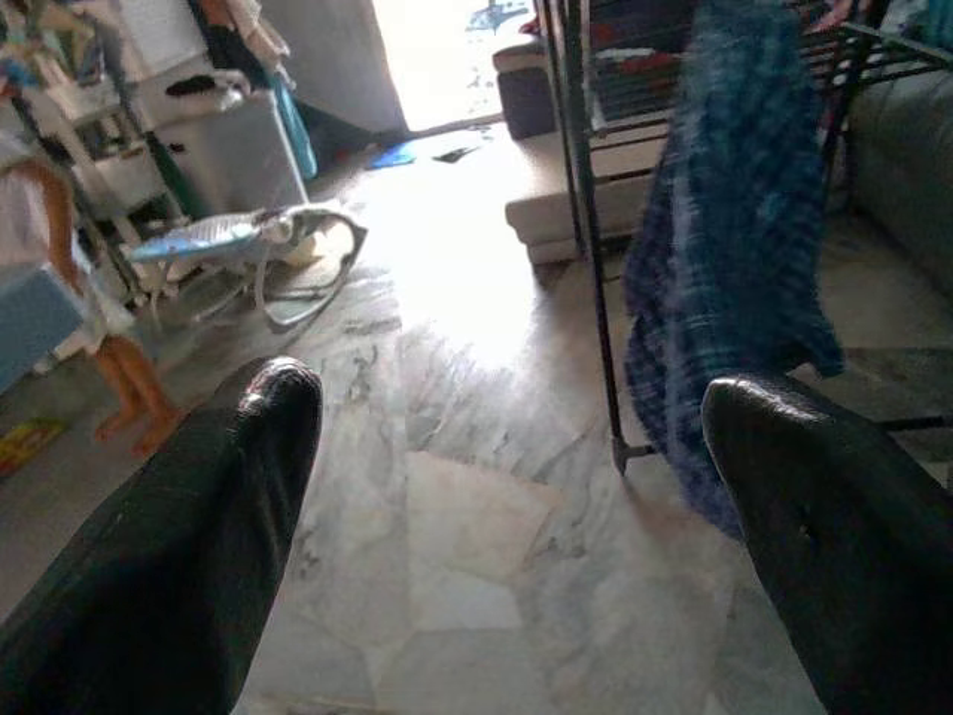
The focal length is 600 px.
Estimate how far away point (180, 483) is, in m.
0.062
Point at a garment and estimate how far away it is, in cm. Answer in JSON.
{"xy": [722, 259], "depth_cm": 38.4}
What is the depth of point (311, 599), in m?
0.898
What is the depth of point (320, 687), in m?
0.795
